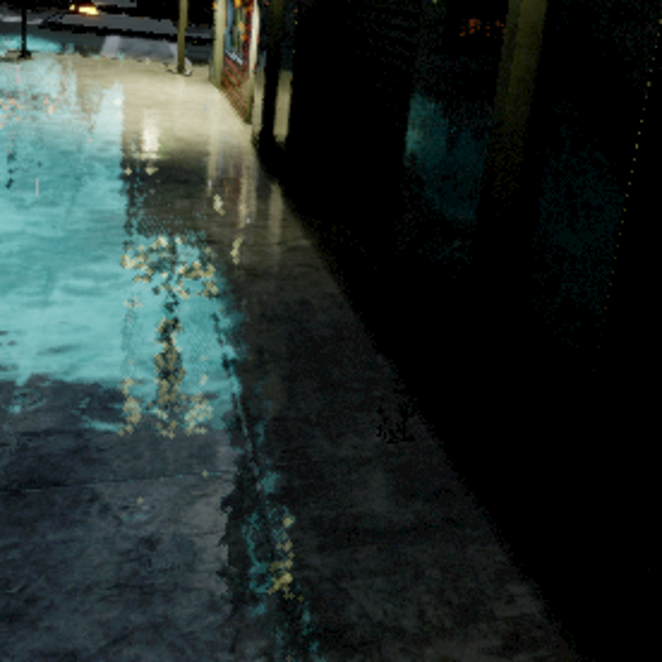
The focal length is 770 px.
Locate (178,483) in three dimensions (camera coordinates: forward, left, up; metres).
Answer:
(4.29, 0.75, -0.74)

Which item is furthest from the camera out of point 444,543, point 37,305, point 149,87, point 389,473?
point 149,87

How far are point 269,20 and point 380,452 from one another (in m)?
8.40

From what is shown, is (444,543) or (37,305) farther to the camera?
(37,305)

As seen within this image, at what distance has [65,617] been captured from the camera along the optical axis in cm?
347

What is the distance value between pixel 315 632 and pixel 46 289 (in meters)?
4.00

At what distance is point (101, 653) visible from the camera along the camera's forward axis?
332cm

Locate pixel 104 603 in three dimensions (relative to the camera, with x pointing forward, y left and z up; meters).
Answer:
(3.55, 0.90, -1.07)

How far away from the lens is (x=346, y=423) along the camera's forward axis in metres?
4.92

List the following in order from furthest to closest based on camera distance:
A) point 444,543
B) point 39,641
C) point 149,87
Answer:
point 149,87, point 444,543, point 39,641

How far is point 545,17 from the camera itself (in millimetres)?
3845

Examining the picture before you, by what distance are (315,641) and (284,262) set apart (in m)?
4.48

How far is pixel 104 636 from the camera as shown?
340cm

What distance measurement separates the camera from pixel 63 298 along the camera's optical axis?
6.28 meters

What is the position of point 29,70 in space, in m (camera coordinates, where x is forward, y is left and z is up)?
(17.67, 6.84, 6.05)

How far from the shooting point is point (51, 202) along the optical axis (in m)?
8.54

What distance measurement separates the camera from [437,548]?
3.95 meters

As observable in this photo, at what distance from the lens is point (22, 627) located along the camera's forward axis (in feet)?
11.2

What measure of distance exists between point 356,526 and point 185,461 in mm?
1023

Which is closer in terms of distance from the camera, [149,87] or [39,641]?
[39,641]

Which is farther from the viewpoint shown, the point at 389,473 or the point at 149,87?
the point at 149,87

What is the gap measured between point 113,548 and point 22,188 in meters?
6.24

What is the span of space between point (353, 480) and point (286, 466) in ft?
1.25
